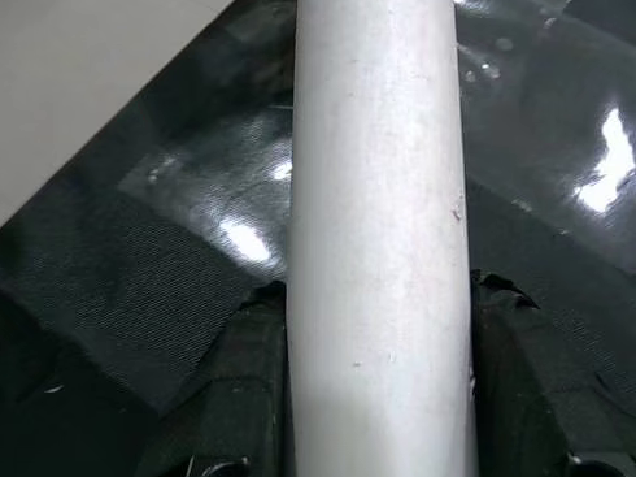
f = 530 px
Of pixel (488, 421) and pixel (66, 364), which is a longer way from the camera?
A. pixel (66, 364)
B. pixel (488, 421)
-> A
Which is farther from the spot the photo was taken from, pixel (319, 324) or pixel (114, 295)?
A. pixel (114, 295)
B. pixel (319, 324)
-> A
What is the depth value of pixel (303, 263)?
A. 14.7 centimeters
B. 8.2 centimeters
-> B
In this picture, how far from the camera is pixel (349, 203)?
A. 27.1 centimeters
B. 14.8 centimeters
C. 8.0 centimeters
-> C
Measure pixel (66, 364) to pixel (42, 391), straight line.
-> 0.6 centimeters
